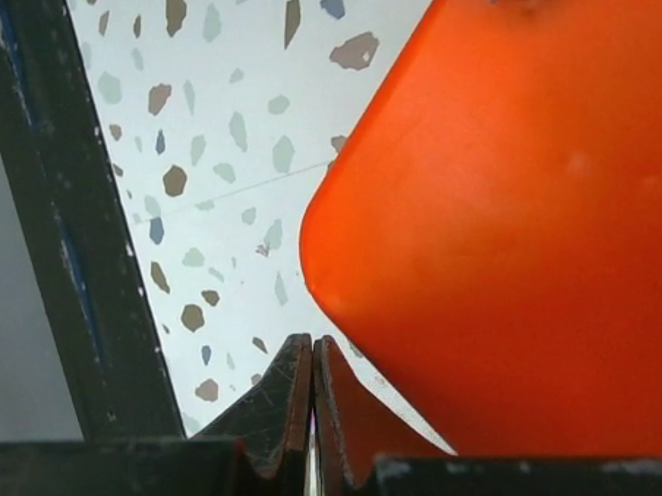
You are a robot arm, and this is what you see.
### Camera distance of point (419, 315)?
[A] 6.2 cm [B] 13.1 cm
B

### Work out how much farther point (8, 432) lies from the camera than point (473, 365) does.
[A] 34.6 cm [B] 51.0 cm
A

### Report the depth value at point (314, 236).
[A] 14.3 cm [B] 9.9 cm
A

